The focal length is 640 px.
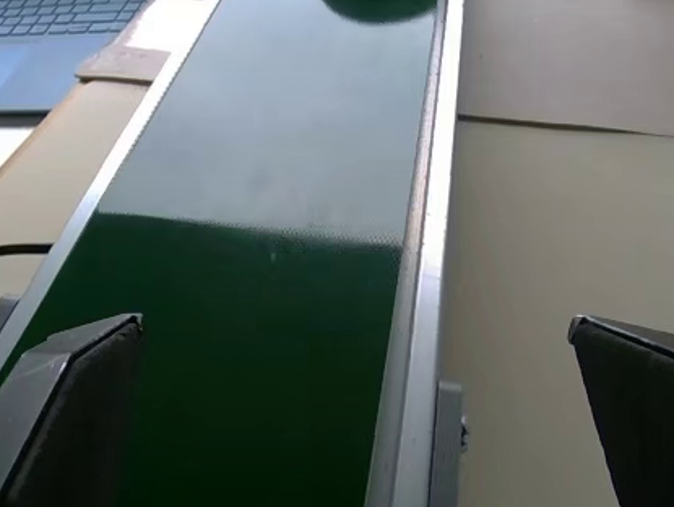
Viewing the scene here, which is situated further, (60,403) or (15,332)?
(15,332)

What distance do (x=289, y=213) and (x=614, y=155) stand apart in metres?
0.163

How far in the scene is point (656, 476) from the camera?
80mm

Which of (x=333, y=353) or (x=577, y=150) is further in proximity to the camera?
(x=577, y=150)

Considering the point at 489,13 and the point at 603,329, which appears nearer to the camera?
the point at 603,329

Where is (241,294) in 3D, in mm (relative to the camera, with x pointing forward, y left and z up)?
(152, 23, -10)

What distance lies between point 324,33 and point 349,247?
105mm

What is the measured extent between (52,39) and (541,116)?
16.49 inches

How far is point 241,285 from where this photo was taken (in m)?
0.154

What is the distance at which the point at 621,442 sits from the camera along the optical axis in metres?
0.090

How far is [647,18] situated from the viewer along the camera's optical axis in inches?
13.33

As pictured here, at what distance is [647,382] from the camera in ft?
0.275

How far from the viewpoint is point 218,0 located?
259 mm

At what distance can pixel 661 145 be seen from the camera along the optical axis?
10.64 inches

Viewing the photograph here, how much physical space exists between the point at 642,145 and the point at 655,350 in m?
0.214

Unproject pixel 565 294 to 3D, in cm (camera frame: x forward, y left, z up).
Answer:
(22.0, -7.8, -1.4)

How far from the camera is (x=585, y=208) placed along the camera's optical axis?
248 mm

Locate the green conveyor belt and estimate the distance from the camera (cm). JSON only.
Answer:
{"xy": [259, 307], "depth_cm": 14.9}
